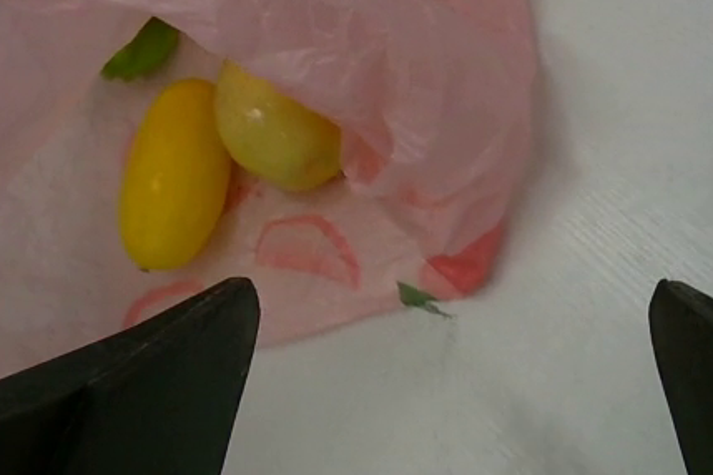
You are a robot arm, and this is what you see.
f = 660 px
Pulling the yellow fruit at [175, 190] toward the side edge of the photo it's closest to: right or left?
left
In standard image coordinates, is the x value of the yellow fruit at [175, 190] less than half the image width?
yes
